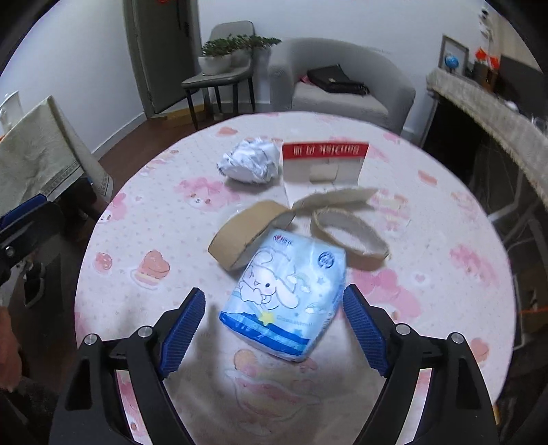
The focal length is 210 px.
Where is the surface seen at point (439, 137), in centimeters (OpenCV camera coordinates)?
(108.4, -61.0, 94.9)

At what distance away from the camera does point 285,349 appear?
0.099m

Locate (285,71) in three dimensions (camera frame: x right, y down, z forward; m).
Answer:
(0.049, -0.676, 0.701)

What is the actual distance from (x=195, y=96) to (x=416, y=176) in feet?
8.898

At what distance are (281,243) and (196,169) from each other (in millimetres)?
149

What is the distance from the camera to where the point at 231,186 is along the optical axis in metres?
0.200

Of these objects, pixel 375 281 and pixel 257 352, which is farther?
pixel 375 281

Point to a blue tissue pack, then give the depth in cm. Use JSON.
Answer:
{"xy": [284, 294], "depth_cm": 11.4}

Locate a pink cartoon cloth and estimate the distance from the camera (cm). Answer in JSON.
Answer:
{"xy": [137, 308], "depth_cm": 12.5}

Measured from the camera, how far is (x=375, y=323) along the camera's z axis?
0.247ft

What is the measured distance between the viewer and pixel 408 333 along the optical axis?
64 millimetres

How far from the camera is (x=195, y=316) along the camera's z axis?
97 mm

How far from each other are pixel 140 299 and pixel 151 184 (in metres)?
0.137

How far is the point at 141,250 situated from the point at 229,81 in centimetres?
118.6

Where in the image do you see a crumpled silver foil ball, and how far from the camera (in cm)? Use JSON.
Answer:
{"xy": [250, 164], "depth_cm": 17.7}

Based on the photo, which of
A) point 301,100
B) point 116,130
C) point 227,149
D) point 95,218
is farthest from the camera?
point 116,130

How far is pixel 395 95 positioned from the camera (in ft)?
2.308

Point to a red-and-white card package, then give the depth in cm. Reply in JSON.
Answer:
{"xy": [322, 161], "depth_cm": 17.3}

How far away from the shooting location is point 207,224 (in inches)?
6.75

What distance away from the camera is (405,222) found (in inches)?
6.67
